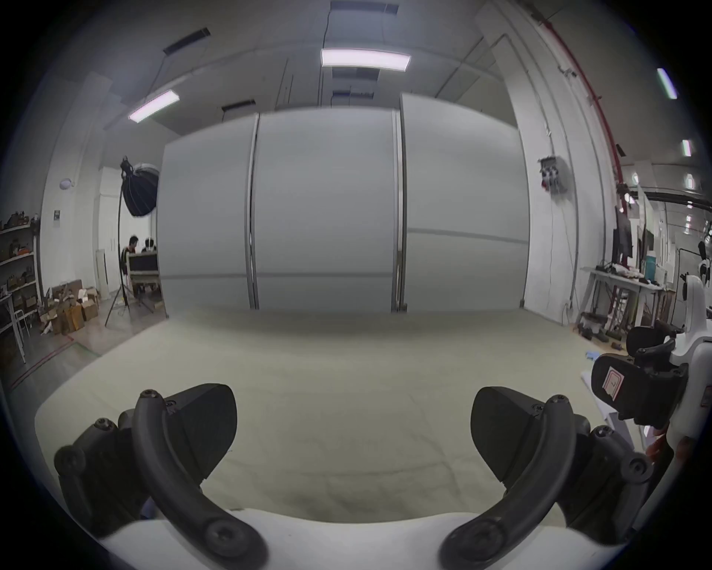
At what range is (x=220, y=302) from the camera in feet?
4.45

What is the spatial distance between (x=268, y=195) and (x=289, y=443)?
1.37 metres

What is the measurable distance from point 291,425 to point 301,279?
43.25 inches

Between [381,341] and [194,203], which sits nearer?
[381,341]

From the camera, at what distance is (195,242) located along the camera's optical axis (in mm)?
1254

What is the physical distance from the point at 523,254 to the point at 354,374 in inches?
69.64

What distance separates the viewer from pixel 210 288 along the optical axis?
4.363 feet

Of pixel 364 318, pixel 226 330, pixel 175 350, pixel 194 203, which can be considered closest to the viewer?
pixel 175 350

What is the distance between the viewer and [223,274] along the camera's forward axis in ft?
4.32

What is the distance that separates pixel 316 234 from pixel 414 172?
30.54 inches

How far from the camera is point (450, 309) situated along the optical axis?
4.772 ft

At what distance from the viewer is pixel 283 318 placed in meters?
0.91

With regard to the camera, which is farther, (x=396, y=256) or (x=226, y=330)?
(x=396, y=256)

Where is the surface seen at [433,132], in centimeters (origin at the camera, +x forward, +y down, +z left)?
(118.9, -110.4, -55.7)

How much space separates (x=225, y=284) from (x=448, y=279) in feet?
5.24

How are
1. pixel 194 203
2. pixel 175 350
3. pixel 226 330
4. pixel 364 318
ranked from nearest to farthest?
pixel 175 350, pixel 226 330, pixel 364 318, pixel 194 203

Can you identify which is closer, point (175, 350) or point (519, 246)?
point (175, 350)

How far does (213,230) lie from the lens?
4.098 ft

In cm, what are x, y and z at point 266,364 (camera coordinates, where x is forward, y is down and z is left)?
(54.2, 22.4, 25.5)

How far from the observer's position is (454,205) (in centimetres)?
130.5

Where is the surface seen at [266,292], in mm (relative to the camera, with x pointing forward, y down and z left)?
(1371, 47, 622)

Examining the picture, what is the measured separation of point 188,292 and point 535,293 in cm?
349.6

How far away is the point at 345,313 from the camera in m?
1.00
